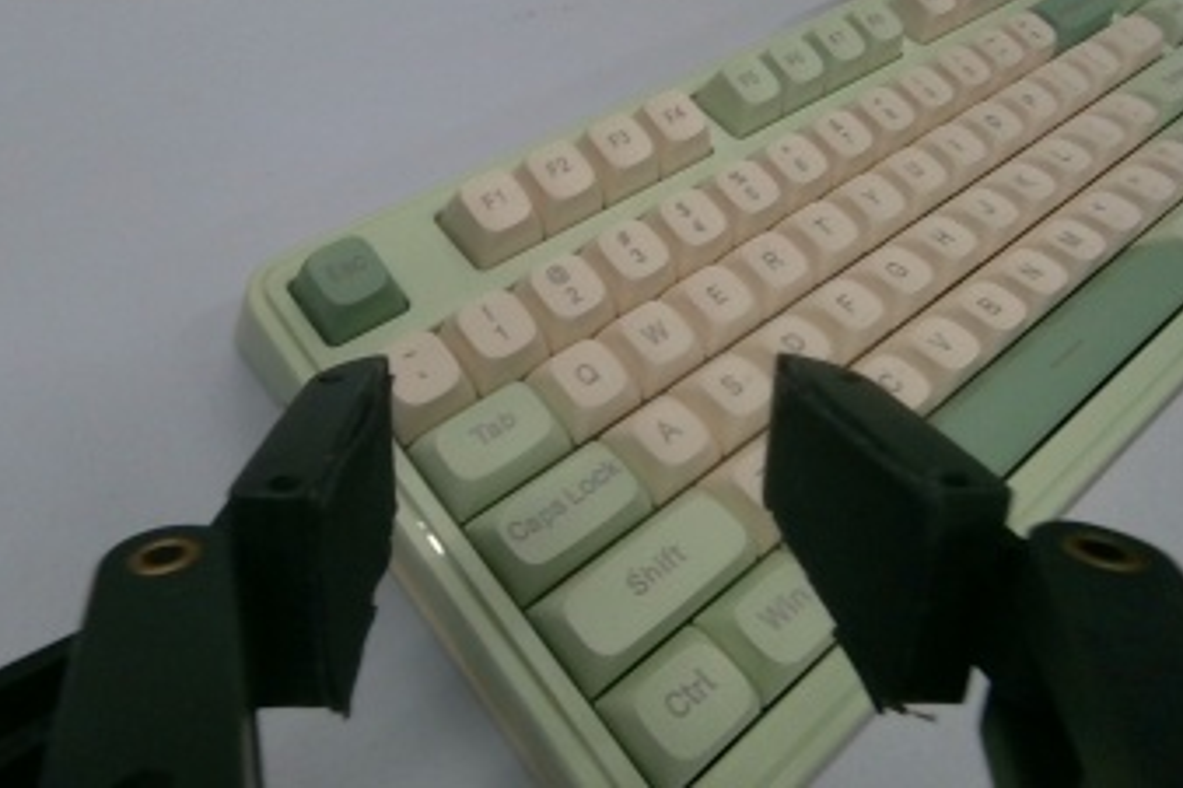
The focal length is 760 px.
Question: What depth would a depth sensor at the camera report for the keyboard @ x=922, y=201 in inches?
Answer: ~7.7 in.

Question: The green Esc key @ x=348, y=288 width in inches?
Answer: ~0.7 in.

